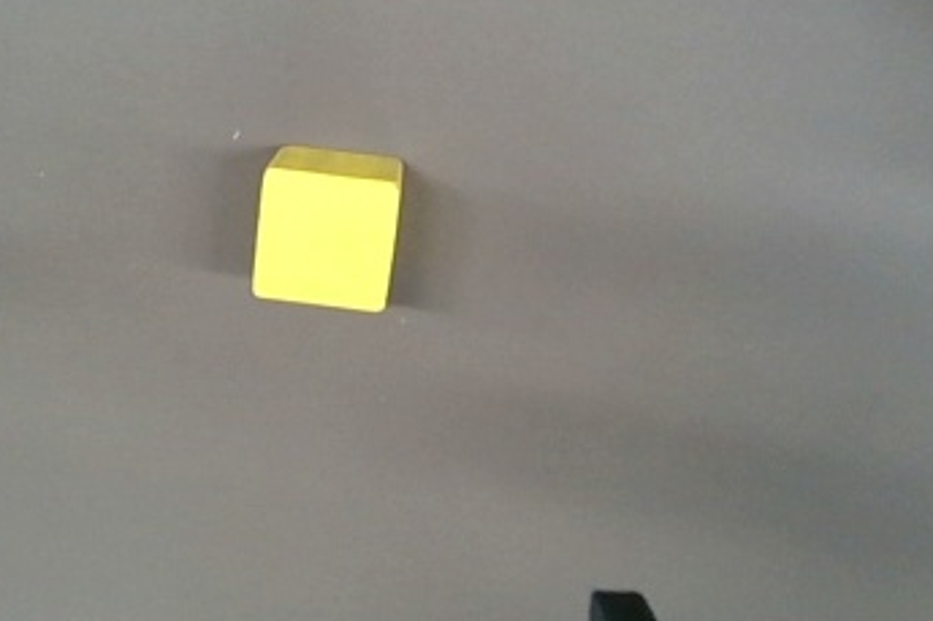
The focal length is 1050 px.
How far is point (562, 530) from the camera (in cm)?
45.9
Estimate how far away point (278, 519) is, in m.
0.467
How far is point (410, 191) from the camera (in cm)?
42.5
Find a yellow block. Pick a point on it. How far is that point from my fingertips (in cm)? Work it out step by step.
Where the fingertips would meet: at (290, 616), depth ≈ 16.4 cm
Yellow block: at (326, 231), depth ≈ 38.1 cm
Ahead = object depth - fingertip depth = 38.1 - 16.4 = 21.7 cm
Right of the fingertips ≈ -0.1 cm
Down from the fingertips ≈ -6.1 cm
Distance = √(ahead² + right² + down²) = √(21.7² + (-0.1)² + (-6.1)²) = 22.5 cm
